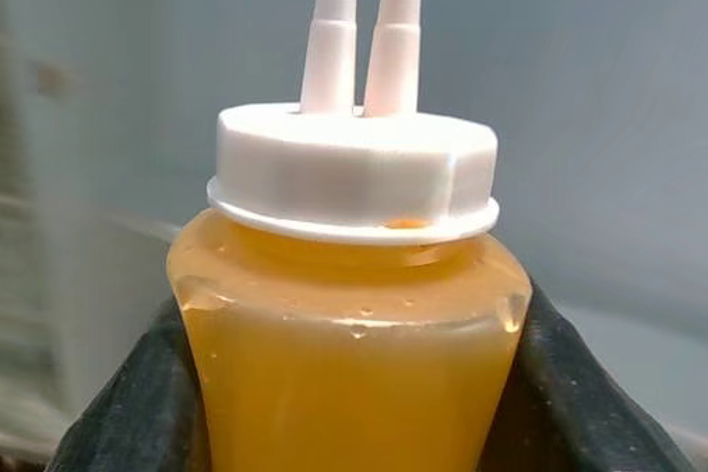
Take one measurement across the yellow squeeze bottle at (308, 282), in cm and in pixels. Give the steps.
True size ≈ 4.4 cm
Edge pixels: (178, 298), (514, 258)
Apparent size = √((514 − 178)² + (298 − 258)²) = 338 px
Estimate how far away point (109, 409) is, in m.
0.061
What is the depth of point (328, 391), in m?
0.061
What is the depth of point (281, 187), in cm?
6.2
